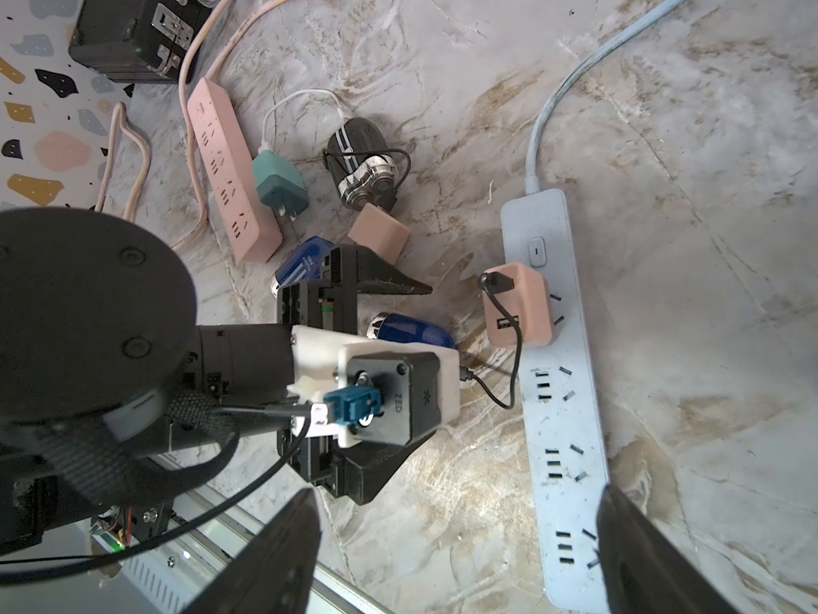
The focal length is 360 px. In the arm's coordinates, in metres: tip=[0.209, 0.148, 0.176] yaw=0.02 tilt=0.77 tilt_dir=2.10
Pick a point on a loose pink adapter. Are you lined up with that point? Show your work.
Loose pink adapter: at (379, 234)
Where the gripper would land if it went straight down: (556, 434)
Error right in the picture: about -0.132 m
Error up in the picture: about 0.134 m
Picture right, in the arm's axes = (cos(yaw), sin(yaw)) = (cos(0.02), sin(0.02)) = (1.000, 0.020)
Picture up, in the arm's axes = (-sin(yaw), cos(yaw)) = (-0.020, 1.000)
Move = error right * picture right + error up * picture up = -0.132 * (1.000, 0.020) + 0.134 * (-0.020, 1.000) = (-0.135, 0.131) m
Target = tip + move = (0.209, 0.148) + (-0.135, 0.131) = (0.074, 0.279) m
Distance to move = sqrt((-0.135)^2 + 0.131^2) = 0.188 m
Lined up (within 0.02 m)? 0.188 >= 0.02, so no
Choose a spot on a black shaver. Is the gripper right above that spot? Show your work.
Black shaver: at (363, 165)
Where the gripper would land if it went straight down: (556, 434)
Error right in the picture: about -0.144 m
Error up in the picture: about 0.187 m
Picture right, in the arm's axes = (cos(yaw), sin(yaw)) = (cos(0.02), sin(0.02)) = (1.000, 0.020)
Picture up, in the arm's axes = (-sin(yaw), cos(yaw)) = (-0.020, 1.000)
Move = error right * picture right + error up * picture up = -0.144 * (1.000, 0.020) + 0.187 * (-0.020, 1.000) = (-0.148, 0.184) m
Target = tip + move = (0.209, 0.148) + (-0.148, 0.184) = (0.061, 0.332) m
Distance to move = sqrt((-0.148)^2 + 0.184^2) = 0.236 m
Lined up (within 0.02 m)? 0.236 >= 0.02, so no
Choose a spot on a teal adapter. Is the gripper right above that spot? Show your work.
Teal adapter: at (278, 182)
Where the gripper would land if it went straight down: (556, 434)
Error right in the picture: about -0.238 m
Error up in the picture: about 0.190 m
Picture right, in the arm's axes = (cos(yaw), sin(yaw)) = (cos(0.02), sin(0.02)) = (1.000, 0.020)
Picture up, in the arm's axes = (-sin(yaw), cos(yaw)) = (-0.020, 1.000)
Move = error right * picture right + error up * picture up = -0.238 * (1.000, 0.020) + 0.190 * (-0.020, 1.000) = (-0.242, 0.185) m
Target = tip + move = (0.209, 0.148) + (-0.242, 0.185) = (-0.033, 0.333) m
Distance to move = sqrt((-0.242)^2 + 0.185^2) = 0.305 m
Lined up (within 0.02 m)? 0.305 >= 0.02, so no
